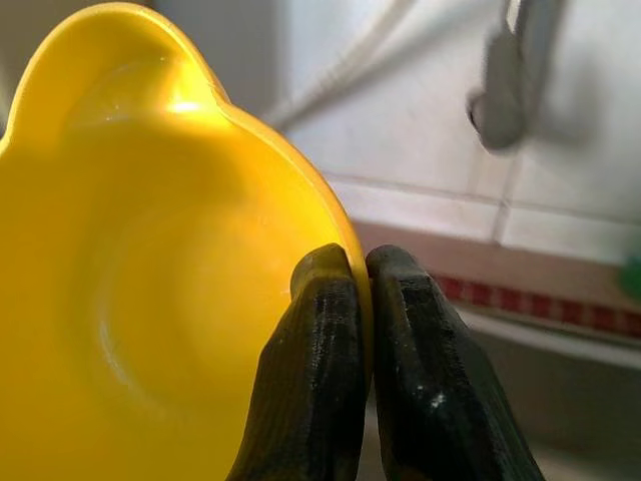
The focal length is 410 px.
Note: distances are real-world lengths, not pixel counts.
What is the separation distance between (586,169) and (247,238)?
0.953ft

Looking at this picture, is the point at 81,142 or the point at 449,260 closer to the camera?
the point at 81,142

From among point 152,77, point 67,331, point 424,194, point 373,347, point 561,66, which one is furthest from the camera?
point 424,194

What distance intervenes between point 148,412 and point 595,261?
1.141 feet

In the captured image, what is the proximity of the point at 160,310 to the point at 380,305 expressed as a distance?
98 mm

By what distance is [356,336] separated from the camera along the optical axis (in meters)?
0.064

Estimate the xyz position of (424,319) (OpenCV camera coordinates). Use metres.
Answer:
(0.017, 0.014, 0.064)

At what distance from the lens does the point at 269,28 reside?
31.7 centimetres

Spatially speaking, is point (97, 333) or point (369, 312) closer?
point (369, 312)

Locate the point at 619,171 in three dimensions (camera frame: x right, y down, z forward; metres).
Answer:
(0.225, -0.048, 0.295)

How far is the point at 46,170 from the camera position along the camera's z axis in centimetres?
13.8

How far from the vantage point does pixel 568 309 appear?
277mm

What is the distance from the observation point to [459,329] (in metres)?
0.064

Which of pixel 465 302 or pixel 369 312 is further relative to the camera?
pixel 465 302

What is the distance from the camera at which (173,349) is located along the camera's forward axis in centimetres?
14.0

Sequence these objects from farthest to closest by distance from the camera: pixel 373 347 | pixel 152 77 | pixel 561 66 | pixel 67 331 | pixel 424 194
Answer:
pixel 424 194
pixel 561 66
pixel 67 331
pixel 152 77
pixel 373 347

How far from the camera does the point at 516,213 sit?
330 mm

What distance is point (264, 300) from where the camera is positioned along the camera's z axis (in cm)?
12.5

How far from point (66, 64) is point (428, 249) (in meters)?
0.277

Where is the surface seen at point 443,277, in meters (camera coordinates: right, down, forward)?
(0.093, 0.032, 0.299)

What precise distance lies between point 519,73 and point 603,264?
19.2 centimetres

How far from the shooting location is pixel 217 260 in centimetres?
13.3

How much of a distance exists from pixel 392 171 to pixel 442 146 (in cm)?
4.6
